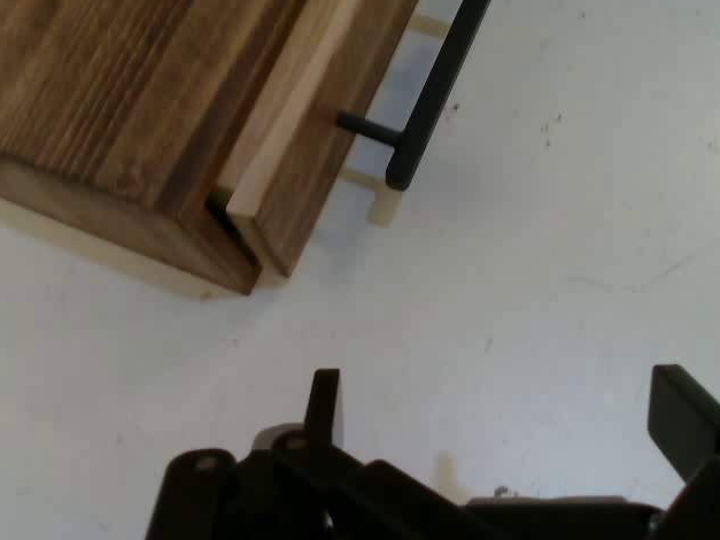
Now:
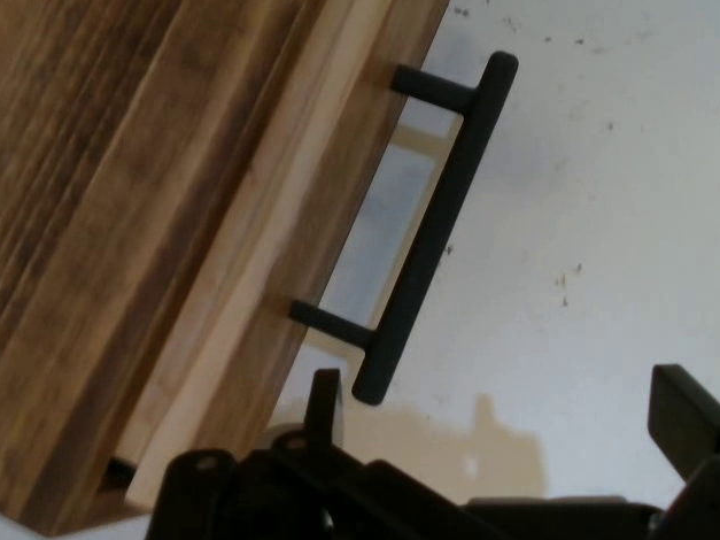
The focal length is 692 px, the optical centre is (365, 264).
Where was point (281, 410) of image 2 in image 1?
[321, 225]
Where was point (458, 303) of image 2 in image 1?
[463, 146]
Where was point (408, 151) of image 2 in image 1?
[422, 34]
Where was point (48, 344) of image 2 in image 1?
[172, 94]
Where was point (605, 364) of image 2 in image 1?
[579, 187]
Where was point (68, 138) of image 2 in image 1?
out of view
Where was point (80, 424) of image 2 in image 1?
[197, 146]
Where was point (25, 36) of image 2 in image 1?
out of view
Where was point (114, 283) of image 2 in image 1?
[220, 54]
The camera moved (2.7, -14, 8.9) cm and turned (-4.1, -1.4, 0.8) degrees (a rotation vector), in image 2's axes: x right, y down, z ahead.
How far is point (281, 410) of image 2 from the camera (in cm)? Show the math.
In image 1: (321, 225)
Lens distortion: small
Without the rotation = (321, 225) rotated by (4.1, 1.4, -0.8) degrees = (337, 176)
Disparity in y = 176 - 410 = -234 px
Pixels from centre = 176 - 264 = -88 px
Depth = (focal length · move down - pixels from centre · move ahead) / disparity = (692 · (-14) - (-88) · 8.9) / (-234) = (-9688 - (-783.2)) / (-234) = -8904.8 / (-234) = 38.1 cm
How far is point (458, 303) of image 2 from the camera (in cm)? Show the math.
In image 1: (463, 146)
Lens distortion: small
Without the rotation = (463, 146) rotated by (4.1, 1.4, -0.8) degrees = (480, 92)
Disparity in y = 92 - 303 = -211 px
Pixels from centre = 92 - 264 = -172 px
Depth = (focal length · move down - pixels from centre · move ahead) / disparity = (692 · (-14) - (-172) · 8.9) / (-211) = (-9688 - (-1530.8)) / (-211) = -8157.2 / (-211) = 38.7 cm
